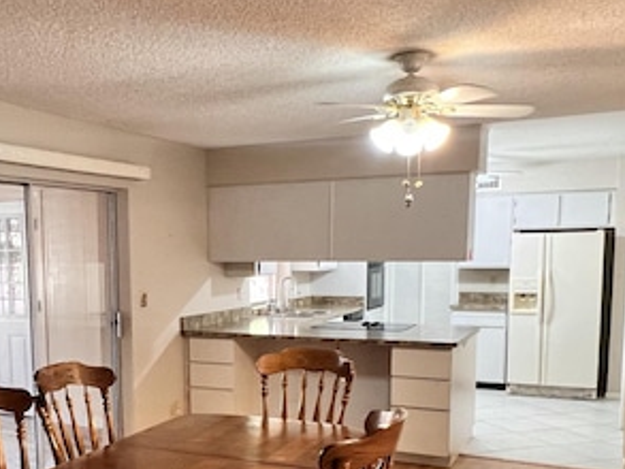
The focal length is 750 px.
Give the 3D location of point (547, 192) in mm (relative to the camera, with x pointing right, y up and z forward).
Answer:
(2151, 346, 7627)

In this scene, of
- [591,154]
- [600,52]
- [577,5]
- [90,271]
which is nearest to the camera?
[577,5]

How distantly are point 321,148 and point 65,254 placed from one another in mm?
2001

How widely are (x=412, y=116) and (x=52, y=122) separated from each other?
1.97m

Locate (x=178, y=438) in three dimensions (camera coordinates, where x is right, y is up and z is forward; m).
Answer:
(-0.51, -0.78, 2.76)

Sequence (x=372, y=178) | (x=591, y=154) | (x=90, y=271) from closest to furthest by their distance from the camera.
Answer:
1. (x=90, y=271)
2. (x=372, y=178)
3. (x=591, y=154)

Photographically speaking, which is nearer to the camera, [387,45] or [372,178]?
[387,45]

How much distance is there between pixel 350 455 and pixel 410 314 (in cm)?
614

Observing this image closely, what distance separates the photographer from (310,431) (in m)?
2.94

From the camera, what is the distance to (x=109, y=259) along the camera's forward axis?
15.0 feet

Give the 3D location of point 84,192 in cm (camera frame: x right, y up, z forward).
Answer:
(-136, 25, 439)

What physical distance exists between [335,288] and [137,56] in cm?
476

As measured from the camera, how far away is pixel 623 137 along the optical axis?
20.1 ft

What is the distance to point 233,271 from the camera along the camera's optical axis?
5.88 m

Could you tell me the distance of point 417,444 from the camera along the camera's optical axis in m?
4.71

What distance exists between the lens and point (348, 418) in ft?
17.0

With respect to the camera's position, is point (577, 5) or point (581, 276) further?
point (581, 276)

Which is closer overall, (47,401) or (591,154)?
(47,401)

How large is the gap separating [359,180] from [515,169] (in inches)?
114

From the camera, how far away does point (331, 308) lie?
7.36m

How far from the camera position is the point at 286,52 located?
303cm

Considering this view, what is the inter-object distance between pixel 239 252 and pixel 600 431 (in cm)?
304

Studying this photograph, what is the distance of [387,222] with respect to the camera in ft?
17.2
